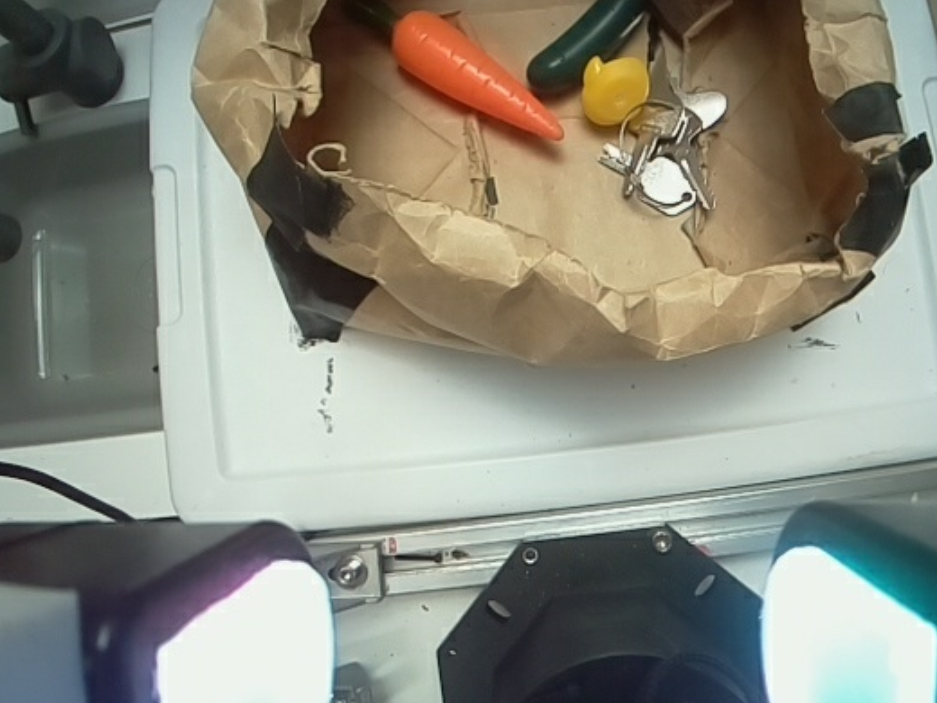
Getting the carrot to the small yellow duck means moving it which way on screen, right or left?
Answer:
right
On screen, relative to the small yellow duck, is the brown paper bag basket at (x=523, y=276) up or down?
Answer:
down
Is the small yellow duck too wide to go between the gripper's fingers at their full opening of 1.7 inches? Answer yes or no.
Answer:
No
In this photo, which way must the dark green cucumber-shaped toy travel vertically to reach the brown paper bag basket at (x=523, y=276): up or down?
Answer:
down
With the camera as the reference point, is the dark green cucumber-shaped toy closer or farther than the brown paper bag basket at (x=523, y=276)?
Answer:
farther
